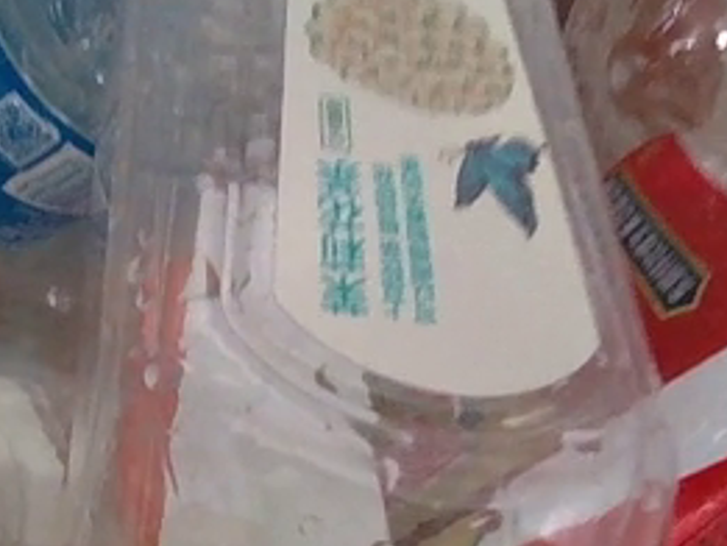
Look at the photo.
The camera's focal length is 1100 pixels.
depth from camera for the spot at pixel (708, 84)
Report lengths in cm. about 19.3 cm
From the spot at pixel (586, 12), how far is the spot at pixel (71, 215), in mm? about 96 mm
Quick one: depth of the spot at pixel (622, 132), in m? about 0.186 m
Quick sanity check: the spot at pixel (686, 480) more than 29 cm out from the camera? no
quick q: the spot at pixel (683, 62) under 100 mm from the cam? no
